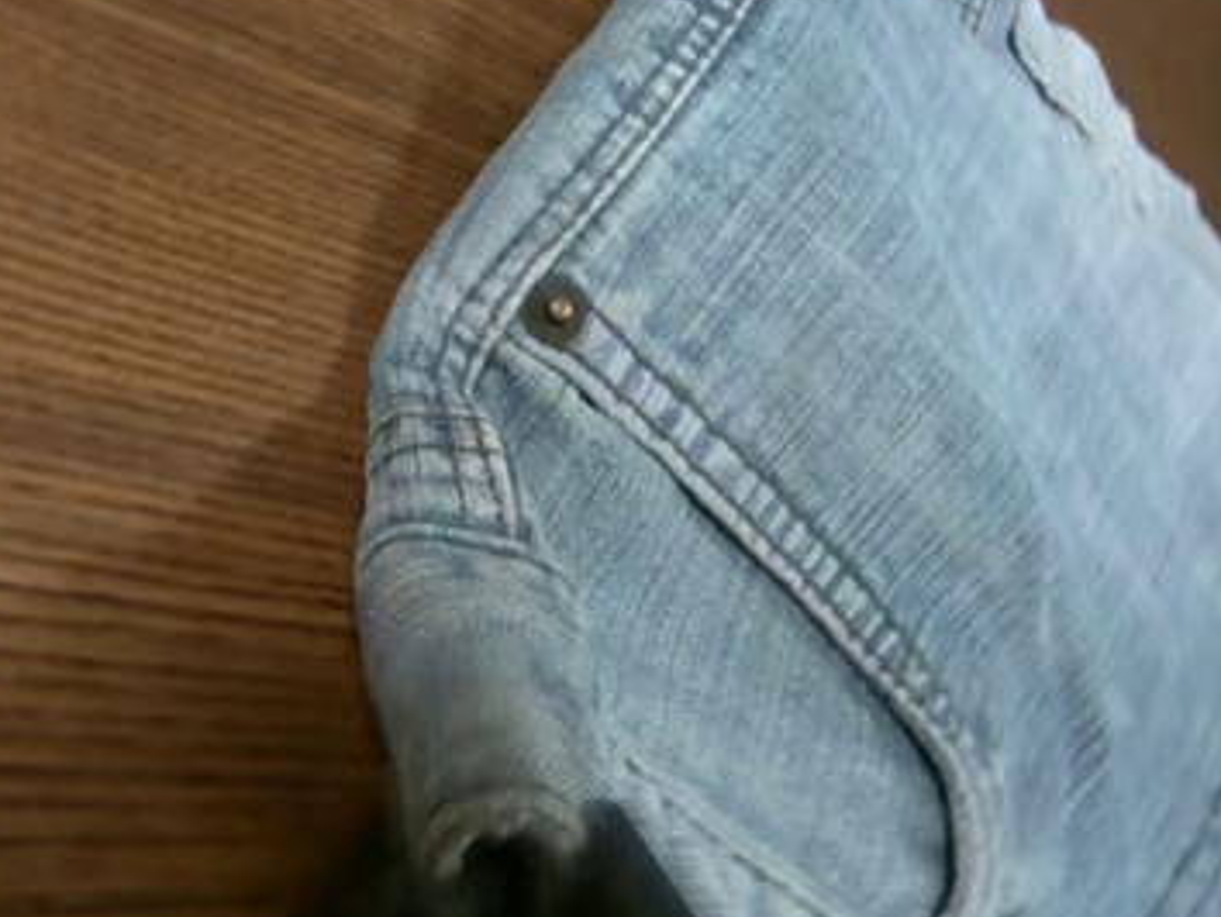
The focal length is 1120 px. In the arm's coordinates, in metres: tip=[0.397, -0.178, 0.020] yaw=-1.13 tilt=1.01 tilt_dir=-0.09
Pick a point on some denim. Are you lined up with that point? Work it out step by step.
Denim: pixel (895, 567)
Spot straight below the gripper: (298, 861)
Error right in the image ≈ 0.095 m
Error up in the image ≈ 0.046 m
Image right, in the arm's axes = (cos(yaw), sin(yaw)) = (cos(-1.13), sin(-1.13)) = (0.427, -0.904)
Image up, in the arm's axes = (-sin(yaw), cos(yaw)) = (0.904, 0.427)
Move = error right × image right + error up × image up = 0.095 × (0.427, -0.904) + 0.046 × (0.904, 0.427) = (0.082, -0.066) m
Target = tip + move = (0.397, -0.178) + (0.082, -0.066) = (0.479, -0.244) m
Length of the move = √(0.082² + (-0.066)²) = 0.105 m
Lined up (within 0.02 m)? 0.105 ≥ 0.02, so no
